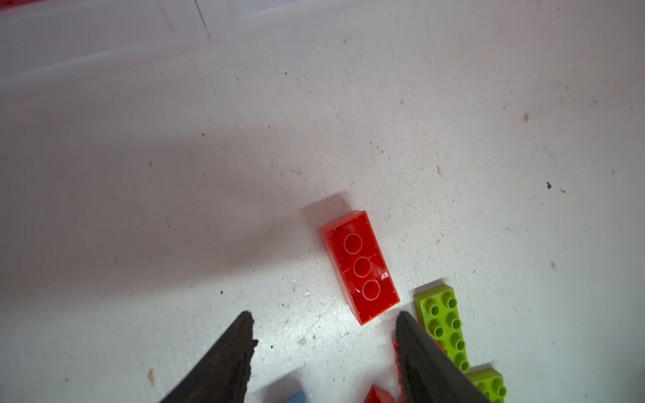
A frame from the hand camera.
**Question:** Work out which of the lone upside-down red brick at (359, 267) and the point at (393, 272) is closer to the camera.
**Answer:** The lone upside-down red brick at (359, 267) is closer to the camera.

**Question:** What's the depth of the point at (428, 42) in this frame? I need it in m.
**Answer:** 0.193 meters or so.

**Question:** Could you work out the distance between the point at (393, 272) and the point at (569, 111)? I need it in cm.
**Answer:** The distance is about 24.1 centimeters.

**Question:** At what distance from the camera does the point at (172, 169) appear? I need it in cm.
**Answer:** Close to 14.7 centimeters.

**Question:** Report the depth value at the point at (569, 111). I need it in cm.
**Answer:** Around 22.8 centimeters.

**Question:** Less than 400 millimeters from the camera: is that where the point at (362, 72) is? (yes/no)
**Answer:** yes

